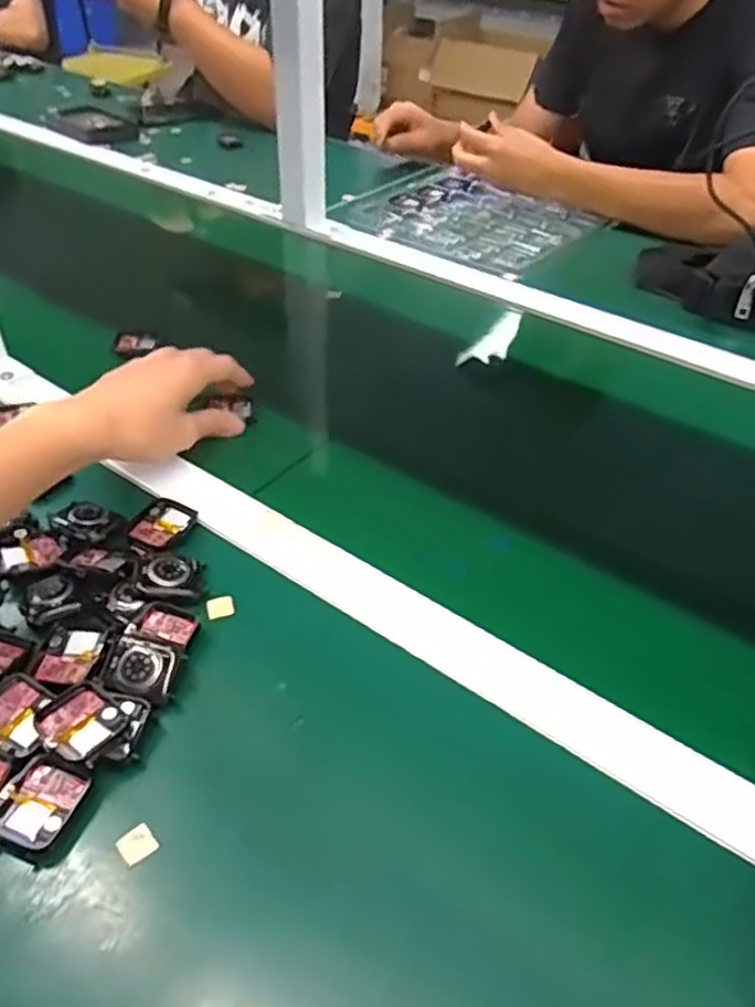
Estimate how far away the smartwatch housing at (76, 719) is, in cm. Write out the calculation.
Opposite edges: (47, 752), (107, 695)
Real size ≈ 4.3 cm
Apparent size = √((107 − 47)² + (752 − 695)²) = 83 px
Focal length ≈ 740 px
Distance from the camera = focal length × real size ÷ apparent size = 740 × 4.3 ÷ 83 = 38.3 cm
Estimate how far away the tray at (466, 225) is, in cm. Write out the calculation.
Opposite edges: (330, 209), (604, 225)
Real size ≈ 35.7 cm
Apparent size = √((604 − 330)² + (225 − 209)²) = 274 px
Distance from the camera = focal length × real size ÷ apparent size = 740 × 35.7 ÷ 274 = 96.4 cm
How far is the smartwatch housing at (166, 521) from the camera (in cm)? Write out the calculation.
Opposite edges: (183, 505), (140, 548)
Real size ≈ 4.2 cm
Apparent size = √((183 − 140)² + (548 − 505)²) = 61 px
Distance from the camera = focal length × real size ÷ apparent size = 740 × 4.2 ÷ 61 = 51.0 cm
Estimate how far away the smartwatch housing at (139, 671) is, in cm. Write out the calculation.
Opposite edges: (105, 657), (174, 679)
Real size ≈ 4.0 cm
Apparent size = √((174 − 105)² + (679 − 657)²) = 72 px
Distance from the camera = focal length × real size ÷ apparent size = 740 × 4.0 ÷ 72 = 41.1 cm
